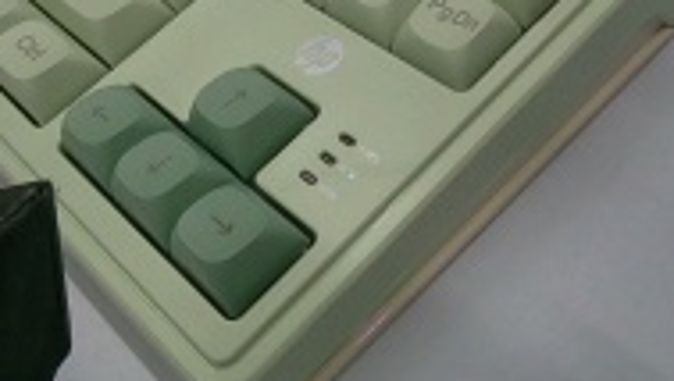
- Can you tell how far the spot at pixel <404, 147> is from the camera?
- 136 millimeters.
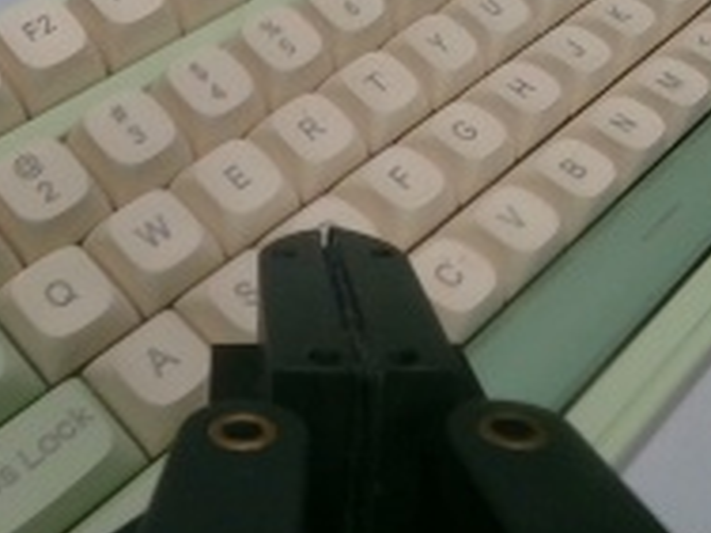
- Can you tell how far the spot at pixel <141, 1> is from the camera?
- 156 millimeters.
